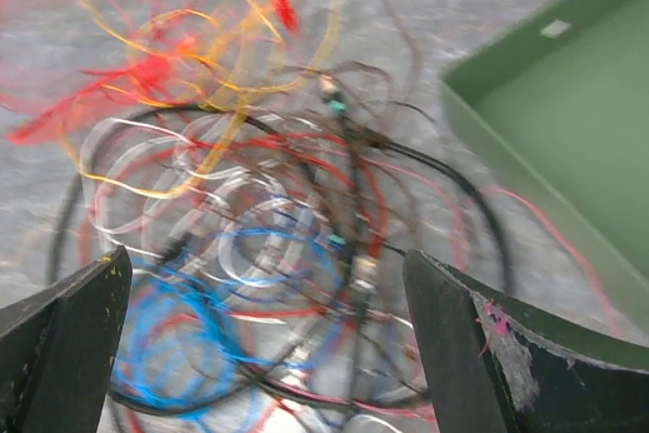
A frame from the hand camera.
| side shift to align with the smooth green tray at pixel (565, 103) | right: 0.21 m |
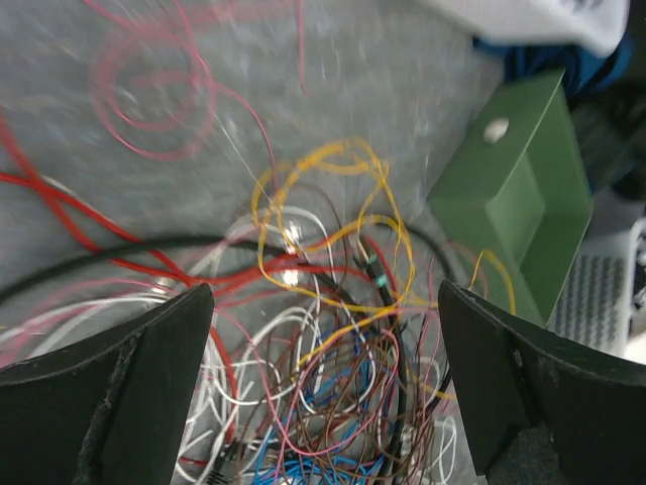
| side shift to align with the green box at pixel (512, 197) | right: 0.22 m |
